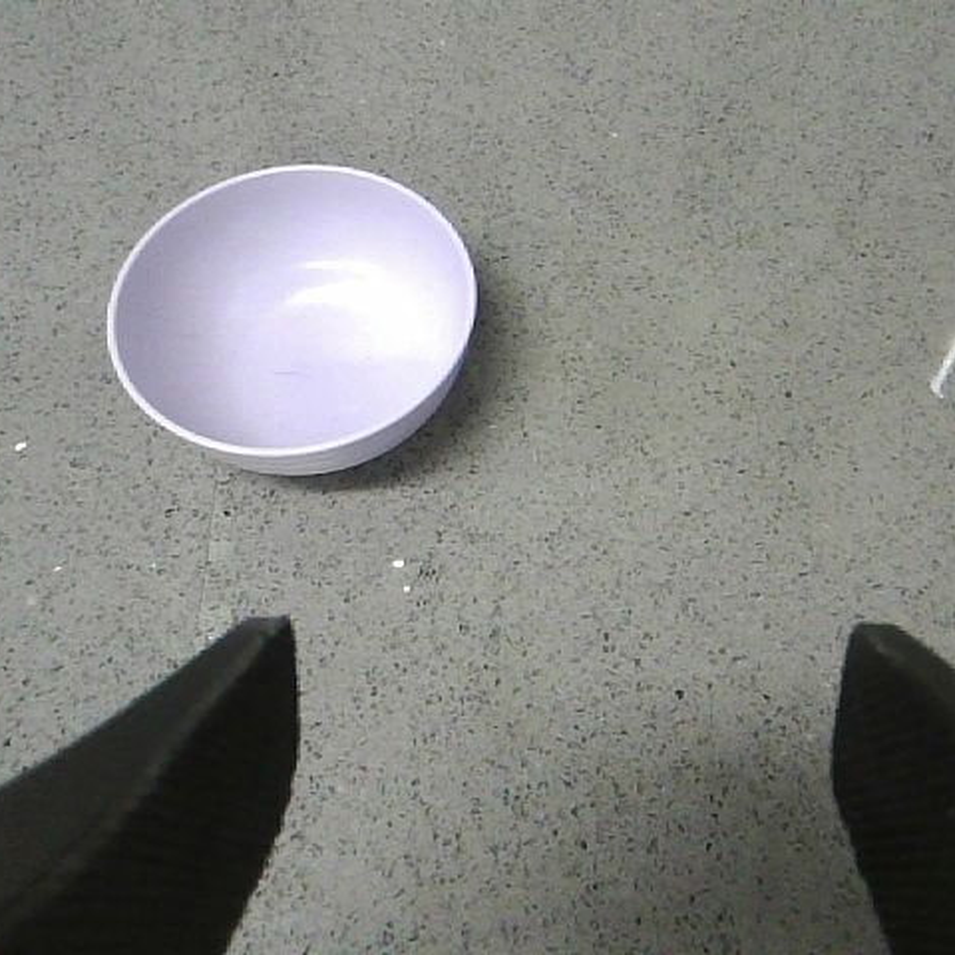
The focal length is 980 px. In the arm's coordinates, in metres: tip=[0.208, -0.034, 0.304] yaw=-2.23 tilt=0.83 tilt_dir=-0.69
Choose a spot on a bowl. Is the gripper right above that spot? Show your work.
Bowl: pixel (295, 317)
Going straight down, the gripper lands at: (531, 845)
Gap right in the image ≈ -0.105 m
Gap up in the image ≈ 0.206 m
Image right, in the arm's axes = (cos(yaw), sin(yaw)) = (cos(-2.23), sin(-2.23)) = (-0.612, -0.790)
Image up, in the arm's axes = (-sin(yaw), cos(yaw)) = (0.790, -0.612)
Move = gap right × image right + gap up × image up = -0.105 × (-0.612, -0.790) + 0.206 × (0.790, -0.612) = (0.227, -0.043) m
New position = tip + move = (0.208, -0.034) + (0.227, -0.043) = (0.435, -0.077) m
Distance to move = √(0.227² + (-0.043)²) = 0.231 m
Lined up (within 0.02 m)? 0.231 ≥ 0.02, so no
